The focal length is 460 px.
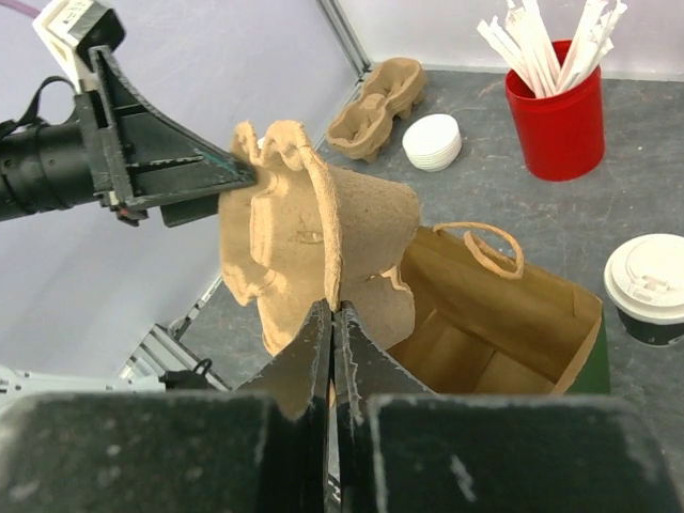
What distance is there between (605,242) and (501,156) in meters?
0.217

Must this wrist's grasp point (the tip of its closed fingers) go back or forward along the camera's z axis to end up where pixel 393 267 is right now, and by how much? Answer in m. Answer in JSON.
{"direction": "forward", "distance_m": 0.044}

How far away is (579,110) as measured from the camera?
0.555 metres

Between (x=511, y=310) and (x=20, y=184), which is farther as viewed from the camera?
(x=511, y=310)

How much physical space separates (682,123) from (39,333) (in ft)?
3.323

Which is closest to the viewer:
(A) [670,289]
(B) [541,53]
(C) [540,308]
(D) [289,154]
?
(D) [289,154]

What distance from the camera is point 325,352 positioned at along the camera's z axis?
0.099 meters

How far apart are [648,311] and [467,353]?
0.194m

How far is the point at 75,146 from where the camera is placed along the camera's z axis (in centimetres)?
29.5

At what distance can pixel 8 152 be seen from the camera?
0.286 metres

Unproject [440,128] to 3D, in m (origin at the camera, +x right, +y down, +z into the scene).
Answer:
(0.160, -0.207, 0.749)

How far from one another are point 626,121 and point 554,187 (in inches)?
5.50

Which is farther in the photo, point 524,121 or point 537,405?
point 524,121

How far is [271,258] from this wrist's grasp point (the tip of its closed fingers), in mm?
74

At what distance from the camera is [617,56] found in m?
0.699

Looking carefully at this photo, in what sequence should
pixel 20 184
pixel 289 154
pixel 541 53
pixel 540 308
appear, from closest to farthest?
pixel 289 154
pixel 20 184
pixel 540 308
pixel 541 53

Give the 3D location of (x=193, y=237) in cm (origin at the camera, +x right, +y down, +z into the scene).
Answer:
(-29.2, -3.7, 90.9)

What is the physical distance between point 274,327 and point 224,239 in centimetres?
11.8

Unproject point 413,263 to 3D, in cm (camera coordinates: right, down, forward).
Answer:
(7.0, 0.7, 45.4)

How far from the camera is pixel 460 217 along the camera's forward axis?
69.7 centimetres

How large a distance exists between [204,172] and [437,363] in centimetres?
37.1

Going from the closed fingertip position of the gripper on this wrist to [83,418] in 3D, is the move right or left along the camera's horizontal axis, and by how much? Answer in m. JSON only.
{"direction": "left", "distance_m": 0.016}

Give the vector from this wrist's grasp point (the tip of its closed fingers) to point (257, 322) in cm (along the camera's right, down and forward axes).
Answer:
(-14.1, 9.4, 63.3)

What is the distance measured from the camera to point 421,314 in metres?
0.532

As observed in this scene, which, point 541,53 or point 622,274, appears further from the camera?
point 541,53

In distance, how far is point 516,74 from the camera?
0.602 metres

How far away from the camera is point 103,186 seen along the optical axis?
0.292 meters
